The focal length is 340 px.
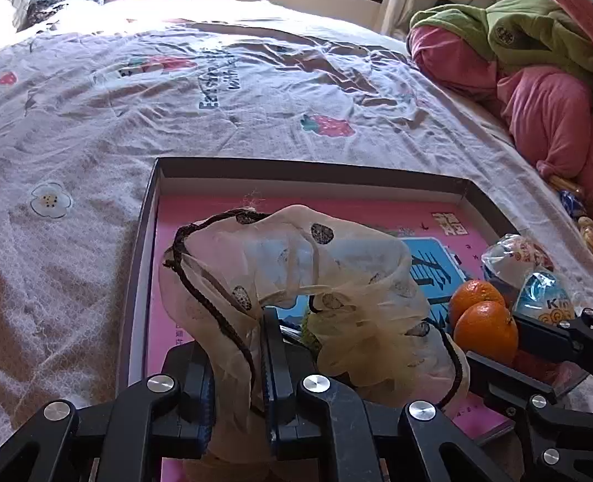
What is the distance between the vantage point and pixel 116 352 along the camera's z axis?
0.476ft

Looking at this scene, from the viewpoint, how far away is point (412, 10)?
2305 mm

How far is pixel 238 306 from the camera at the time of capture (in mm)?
93

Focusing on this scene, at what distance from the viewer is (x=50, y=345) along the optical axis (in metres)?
0.136

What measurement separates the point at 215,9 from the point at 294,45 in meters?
0.491

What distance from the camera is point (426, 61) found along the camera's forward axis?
819mm

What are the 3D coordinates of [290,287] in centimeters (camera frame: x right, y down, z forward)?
(-0.2, 1.4, 10.1)

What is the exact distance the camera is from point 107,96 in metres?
0.322

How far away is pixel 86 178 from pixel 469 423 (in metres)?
0.310

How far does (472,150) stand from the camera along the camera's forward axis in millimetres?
476

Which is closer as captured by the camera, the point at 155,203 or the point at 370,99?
the point at 155,203

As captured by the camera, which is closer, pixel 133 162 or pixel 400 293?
pixel 400 293

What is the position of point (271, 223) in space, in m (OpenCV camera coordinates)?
(-0.008, -0.006, 0.110)

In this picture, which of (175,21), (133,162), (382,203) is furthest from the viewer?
(175,21)

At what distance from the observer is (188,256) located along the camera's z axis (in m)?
0.097

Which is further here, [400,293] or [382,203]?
[382,203]

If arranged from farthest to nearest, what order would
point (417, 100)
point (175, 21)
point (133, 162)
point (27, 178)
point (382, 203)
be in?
point (175, 21), point (417, 100), point (382, 203), point (133, 162), point (27, 178)

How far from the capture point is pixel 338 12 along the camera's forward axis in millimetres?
2384

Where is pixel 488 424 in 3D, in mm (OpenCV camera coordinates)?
(117, 106, 156)

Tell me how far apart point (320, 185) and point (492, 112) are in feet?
2.506

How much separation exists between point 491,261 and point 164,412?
0.229 metres

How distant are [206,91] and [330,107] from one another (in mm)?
168

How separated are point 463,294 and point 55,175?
302 mm
